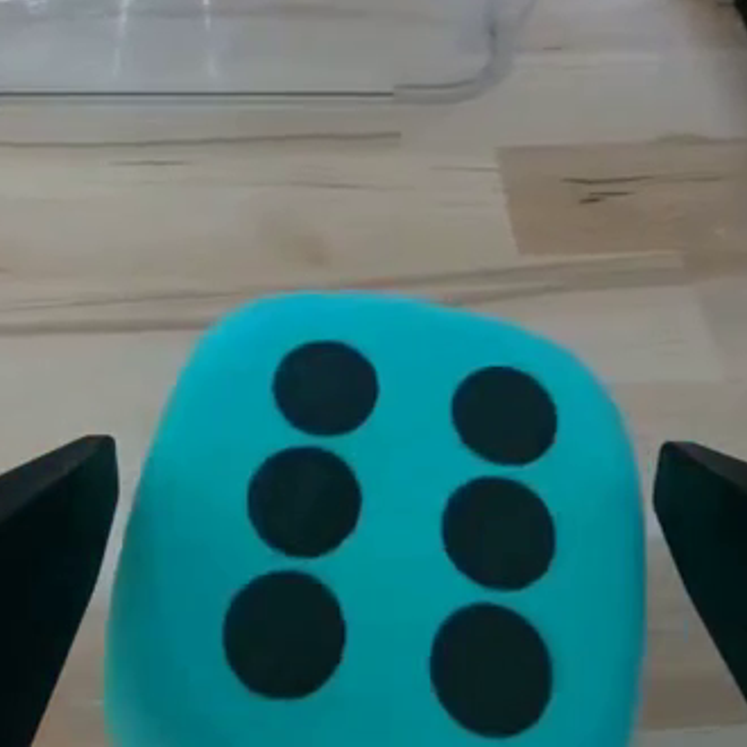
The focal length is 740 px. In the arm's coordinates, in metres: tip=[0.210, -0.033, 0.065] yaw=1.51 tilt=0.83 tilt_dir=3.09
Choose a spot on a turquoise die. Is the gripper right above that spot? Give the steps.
Turquoise die: pixel (379, 521)
Spot straight below the gripper: (392, 467)
Gap right in the image ≈ -0.003 m
Gap up in the image ≈ -0.008 m
Image right, in the arm's axes = (cos(yaw), sin(yaw)) = (cos(1.51), sin(1.51)) = (0.061, 0.998)
Image up, in the arm's axes = (-sin(yaw), cos(yaw)) = (-0.998, 0.061)
Move = gap right × image right + gap up × image up = -0.003 × (0.061, 0.998) + (-0.008) × (-0.998, 0.061) = (0.008, -0.003) m
New position = tip + move = (0.210, -0.033) + (0.008, -0.003) = (0.218, -0.036) m
Length of the move = √(0.008² + (-0.003)²) = 0.009 m
Lined up (within 0.02 m)? 0.009 < 0.02, so yes
